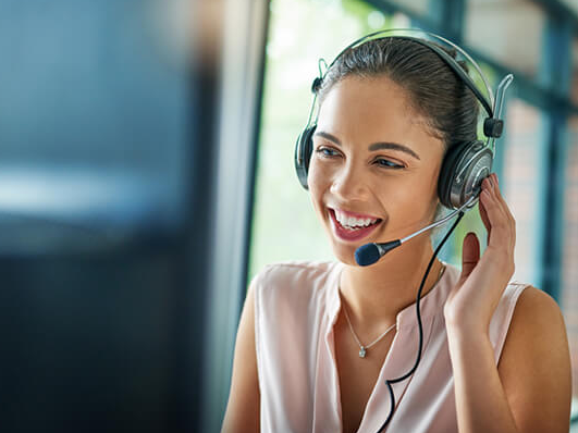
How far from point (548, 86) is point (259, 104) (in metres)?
1.87

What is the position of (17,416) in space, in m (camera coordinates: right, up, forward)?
(-0.63, -0.47, 1.25)

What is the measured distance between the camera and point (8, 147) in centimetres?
118

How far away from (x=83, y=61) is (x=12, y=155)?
326 millimetres

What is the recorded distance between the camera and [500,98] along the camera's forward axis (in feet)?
3.02

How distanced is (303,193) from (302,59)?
1.83 feet

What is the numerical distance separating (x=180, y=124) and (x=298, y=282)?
83 cm

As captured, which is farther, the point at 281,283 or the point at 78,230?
the point at 78,230

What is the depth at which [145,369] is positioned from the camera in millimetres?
1660

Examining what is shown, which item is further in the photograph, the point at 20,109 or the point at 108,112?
the point at 108,112

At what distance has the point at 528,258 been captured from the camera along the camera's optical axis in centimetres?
314

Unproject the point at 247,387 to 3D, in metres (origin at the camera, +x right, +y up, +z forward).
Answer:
(-0.08, -0.35, 1.08)

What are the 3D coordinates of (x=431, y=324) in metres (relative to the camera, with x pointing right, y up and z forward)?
(0.26, -0.20, 0.98)

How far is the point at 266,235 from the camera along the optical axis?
2166 mm

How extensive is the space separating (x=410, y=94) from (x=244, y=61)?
122 centimetres

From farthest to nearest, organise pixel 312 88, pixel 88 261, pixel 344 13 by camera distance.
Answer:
pixel 344 13 → pixel 88 261 → pixel 312 88

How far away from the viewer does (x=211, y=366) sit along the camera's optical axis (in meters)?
1.95

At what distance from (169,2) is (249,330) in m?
1.12

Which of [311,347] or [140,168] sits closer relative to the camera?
[311,347]

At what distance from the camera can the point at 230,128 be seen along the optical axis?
194 cm

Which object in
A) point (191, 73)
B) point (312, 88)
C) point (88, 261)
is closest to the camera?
point (312, 88)

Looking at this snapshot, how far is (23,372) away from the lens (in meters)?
1.27

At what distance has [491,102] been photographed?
940mm
